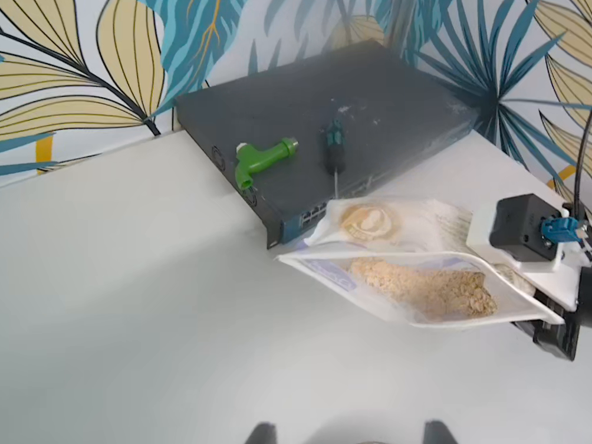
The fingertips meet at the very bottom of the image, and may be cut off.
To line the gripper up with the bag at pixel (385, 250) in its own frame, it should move 0.026 m right and 0.052 m down.
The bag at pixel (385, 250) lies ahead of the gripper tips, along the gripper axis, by 0.162 m.
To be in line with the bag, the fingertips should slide 0.026 m right.
